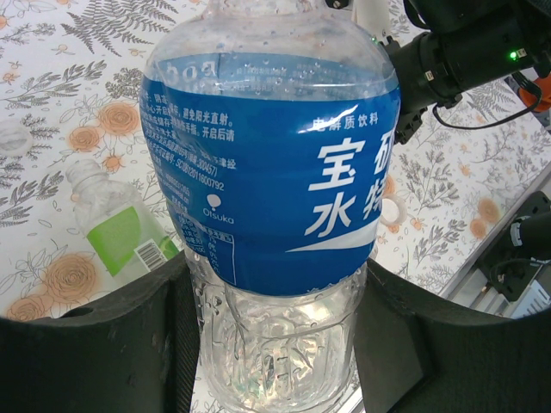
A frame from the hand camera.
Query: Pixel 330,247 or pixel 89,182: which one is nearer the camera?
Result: pixel 330,247
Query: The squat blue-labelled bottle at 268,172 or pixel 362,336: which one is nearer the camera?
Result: squat blue-labelled bottle at 268,172
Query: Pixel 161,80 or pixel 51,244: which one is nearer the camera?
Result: pixel 161,80
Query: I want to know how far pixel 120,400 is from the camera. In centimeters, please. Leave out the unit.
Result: 7.2
